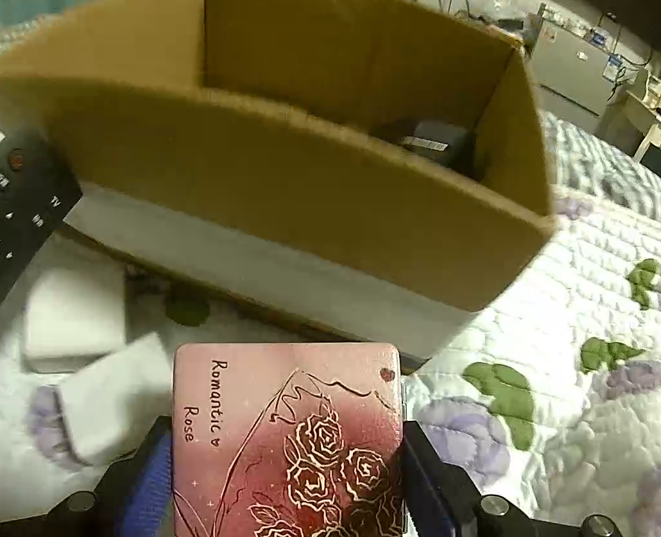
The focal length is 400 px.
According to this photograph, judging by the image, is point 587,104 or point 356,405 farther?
point 587,104

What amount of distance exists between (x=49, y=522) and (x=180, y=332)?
0.398 ft

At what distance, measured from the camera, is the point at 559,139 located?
0.36 meters

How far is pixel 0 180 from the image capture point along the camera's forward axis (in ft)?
0.32

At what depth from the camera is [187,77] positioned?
262mm

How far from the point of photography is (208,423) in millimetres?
99

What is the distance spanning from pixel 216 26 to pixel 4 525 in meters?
0.31

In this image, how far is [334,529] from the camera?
0.09 metres

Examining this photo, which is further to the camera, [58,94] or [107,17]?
[107,17]

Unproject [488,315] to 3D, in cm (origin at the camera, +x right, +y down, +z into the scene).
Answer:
(8.3, 2.2, 19.5)

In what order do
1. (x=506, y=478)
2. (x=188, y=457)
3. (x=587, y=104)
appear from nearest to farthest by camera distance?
(x=188, y=457)
(x=506, y=478)
(x=587, y=104)

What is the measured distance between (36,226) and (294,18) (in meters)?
0.21

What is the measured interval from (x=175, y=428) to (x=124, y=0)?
223 millimetres

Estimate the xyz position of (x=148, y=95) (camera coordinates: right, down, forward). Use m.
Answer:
(-0.048, -0.049, 0.093)

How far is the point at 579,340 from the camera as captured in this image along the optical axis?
7.78 inches

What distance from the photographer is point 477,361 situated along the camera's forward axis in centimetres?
17.6

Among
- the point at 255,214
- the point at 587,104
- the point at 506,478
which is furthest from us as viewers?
the point at 587,104

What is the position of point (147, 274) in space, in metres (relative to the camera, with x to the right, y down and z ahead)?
(-0.091, 0.001, 0.182)

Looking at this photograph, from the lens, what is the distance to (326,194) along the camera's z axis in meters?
0.10

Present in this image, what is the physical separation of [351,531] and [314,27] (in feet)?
0.91

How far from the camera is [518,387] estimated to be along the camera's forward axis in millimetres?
170

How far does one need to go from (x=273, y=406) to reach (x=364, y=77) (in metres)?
0.23

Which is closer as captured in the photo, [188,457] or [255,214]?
[188,457]
